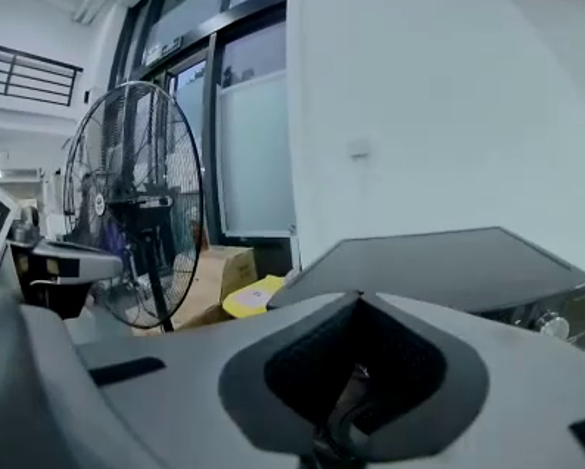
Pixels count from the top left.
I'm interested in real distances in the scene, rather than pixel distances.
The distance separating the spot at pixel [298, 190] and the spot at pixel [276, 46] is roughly 1351 mm.
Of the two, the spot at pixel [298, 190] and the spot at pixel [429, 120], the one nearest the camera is the spot at pixel [429, 120].
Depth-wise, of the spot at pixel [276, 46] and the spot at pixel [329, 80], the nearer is the spot at pixel [329, 80].
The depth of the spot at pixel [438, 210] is 892 mm.
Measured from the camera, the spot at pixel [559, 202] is 583 mm away.
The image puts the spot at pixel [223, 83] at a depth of 1822 mm.
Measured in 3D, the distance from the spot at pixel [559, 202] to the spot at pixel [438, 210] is 657 mm.
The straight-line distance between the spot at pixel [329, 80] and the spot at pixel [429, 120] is 581 mm.
